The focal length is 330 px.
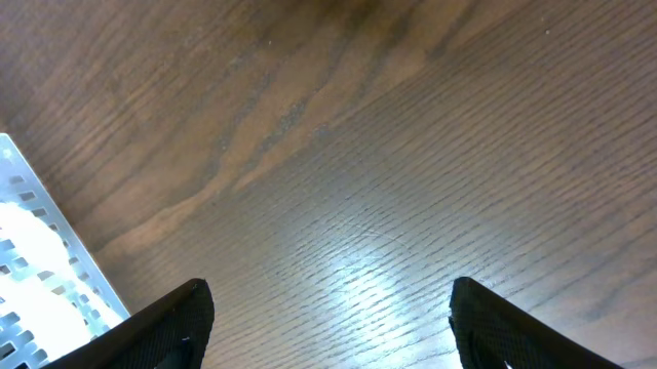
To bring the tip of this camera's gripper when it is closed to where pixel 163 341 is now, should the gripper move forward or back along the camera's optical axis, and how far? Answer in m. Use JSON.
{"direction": "back", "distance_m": 0.024}

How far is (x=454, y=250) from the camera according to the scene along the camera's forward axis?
0.662ft

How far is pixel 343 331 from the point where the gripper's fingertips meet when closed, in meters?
0.150

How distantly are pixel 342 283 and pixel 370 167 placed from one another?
80mm

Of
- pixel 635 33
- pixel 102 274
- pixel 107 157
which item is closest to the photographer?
pixel 635 33

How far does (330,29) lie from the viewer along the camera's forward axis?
7.27 inches

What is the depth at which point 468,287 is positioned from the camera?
8.5cm

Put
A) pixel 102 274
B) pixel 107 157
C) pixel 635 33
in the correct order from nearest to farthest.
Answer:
1. pixel 635 33
2. pixel 107 157
3. pixel 102 274

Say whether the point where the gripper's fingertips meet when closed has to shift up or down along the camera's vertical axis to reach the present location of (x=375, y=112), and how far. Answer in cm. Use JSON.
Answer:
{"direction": "up", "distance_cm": 7.5}

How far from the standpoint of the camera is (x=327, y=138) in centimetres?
19.9

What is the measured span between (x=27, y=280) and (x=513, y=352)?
11.26 inches

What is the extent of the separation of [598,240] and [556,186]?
4.0 cm

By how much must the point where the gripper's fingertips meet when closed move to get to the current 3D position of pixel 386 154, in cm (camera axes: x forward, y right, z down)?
(10.0, 3.6, -5.2)

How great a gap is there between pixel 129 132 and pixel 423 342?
0.241 m

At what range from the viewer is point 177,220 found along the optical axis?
0.230 m

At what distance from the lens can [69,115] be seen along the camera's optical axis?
226 mm

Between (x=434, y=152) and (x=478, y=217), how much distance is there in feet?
0.155

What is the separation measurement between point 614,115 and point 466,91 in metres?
0.075

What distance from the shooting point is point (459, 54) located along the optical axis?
0.176 meters

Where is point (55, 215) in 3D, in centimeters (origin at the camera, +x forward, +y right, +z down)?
(24.3, -19.8, 2.4)

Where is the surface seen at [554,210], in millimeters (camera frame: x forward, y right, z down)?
(186, 129, 16)

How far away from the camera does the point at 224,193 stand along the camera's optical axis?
8.63 inches

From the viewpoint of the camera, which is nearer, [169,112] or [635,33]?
[635,33]

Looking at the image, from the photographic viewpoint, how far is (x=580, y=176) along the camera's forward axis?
0.590 feet

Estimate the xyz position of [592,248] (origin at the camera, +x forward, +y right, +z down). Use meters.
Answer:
(0.188, 0.152, 0.037)

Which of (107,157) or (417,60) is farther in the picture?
(107,157)

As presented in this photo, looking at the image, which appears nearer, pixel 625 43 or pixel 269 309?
pixel 625 43
